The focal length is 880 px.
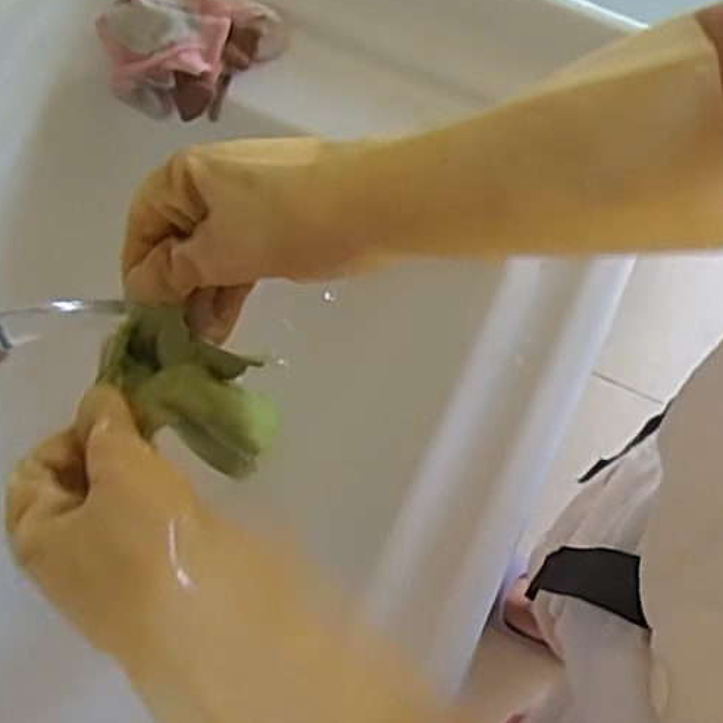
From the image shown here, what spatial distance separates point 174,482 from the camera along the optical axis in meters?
0.359

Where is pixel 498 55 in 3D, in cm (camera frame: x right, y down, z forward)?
(8.2, -18.4, 51.6)

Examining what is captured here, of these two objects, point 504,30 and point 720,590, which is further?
point 504,30

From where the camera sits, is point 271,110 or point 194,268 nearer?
point 194,268

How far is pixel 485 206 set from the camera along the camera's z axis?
0.367 m

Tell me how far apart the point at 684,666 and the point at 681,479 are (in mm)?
64

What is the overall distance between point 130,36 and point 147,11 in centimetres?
1.8

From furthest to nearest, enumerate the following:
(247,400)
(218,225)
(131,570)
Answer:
(247,400)
(218,225)
(131,570)

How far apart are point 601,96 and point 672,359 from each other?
1036mm

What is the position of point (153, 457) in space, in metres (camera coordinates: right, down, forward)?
(-0.085, 0.039, 0.363)

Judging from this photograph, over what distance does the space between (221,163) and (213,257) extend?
42mm

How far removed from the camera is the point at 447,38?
0.520m

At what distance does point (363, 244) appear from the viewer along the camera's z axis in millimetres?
383

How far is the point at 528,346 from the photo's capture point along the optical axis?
0.479 metres

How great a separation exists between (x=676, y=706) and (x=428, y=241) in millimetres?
202

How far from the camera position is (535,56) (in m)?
0.512

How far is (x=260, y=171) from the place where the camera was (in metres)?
0.376

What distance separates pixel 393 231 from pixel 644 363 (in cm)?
101.7

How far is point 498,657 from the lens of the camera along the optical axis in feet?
3.647

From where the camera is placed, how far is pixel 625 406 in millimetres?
1297

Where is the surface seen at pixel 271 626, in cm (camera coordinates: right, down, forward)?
(-3.3, 9.6, 32.9)

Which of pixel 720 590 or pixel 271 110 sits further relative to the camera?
pixel 271 110

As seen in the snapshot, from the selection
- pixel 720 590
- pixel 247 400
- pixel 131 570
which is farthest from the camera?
pixel 247 400
